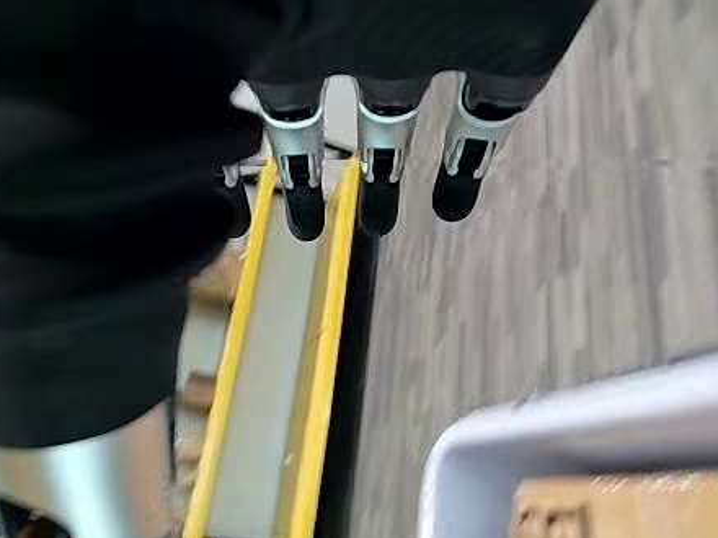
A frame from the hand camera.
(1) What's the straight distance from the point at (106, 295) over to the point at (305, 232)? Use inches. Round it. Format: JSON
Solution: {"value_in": 5}
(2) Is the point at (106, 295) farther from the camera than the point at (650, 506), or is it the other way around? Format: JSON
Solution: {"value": "point at (650, 506)"}
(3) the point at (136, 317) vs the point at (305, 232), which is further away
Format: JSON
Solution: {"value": "point at (305, 232)"}
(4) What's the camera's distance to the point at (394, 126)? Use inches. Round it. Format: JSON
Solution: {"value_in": 6}
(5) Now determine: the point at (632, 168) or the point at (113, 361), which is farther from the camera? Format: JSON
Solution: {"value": "point at (632, 168)"}
